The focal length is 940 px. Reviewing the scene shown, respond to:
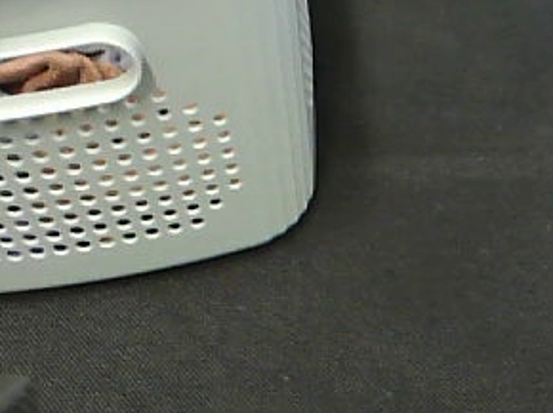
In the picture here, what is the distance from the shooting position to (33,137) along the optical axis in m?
0.375

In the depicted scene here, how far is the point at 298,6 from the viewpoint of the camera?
0.392m

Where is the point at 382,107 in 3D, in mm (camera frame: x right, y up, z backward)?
(58, 54, -510)

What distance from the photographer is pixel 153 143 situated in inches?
15.09

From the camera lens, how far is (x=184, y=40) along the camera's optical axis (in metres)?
0.346

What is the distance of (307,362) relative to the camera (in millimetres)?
414

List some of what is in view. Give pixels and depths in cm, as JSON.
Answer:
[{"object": "grey perforated basket", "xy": [58, 191], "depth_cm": 39.8}]

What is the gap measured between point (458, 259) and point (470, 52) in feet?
0.482

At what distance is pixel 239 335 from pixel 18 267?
0.104 metres

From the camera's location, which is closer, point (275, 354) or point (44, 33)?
point (44, 33)

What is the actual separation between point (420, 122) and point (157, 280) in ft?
0.534

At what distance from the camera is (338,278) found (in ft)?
1.447

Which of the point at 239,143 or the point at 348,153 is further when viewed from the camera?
the point at 348,153

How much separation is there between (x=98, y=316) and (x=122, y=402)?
0.049 metres

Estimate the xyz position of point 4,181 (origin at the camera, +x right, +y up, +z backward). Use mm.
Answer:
(-110, 10, -389)

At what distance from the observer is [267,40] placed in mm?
362

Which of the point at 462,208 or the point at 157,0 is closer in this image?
the point at 157,0

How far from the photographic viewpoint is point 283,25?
1.204 feet
